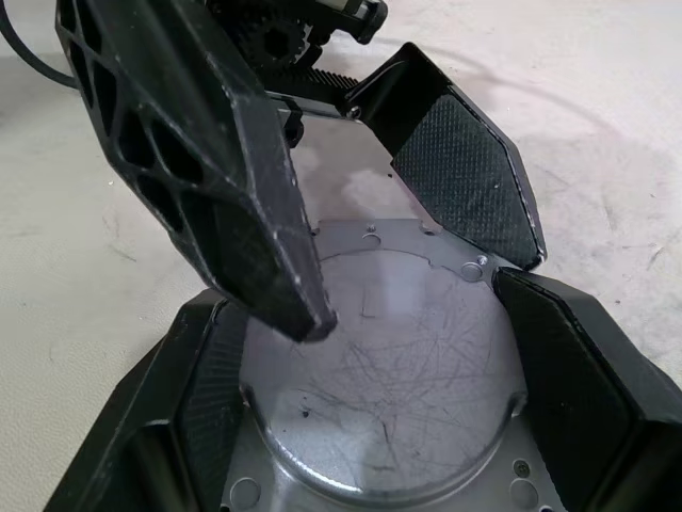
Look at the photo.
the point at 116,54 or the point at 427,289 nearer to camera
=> the point at 116,54
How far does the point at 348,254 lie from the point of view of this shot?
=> about 4 inches
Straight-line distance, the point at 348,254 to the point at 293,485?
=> about 2 inches
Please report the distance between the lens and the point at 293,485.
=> about 3 inches
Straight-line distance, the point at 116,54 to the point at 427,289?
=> about 3 inches
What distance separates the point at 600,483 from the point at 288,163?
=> about 3 inches
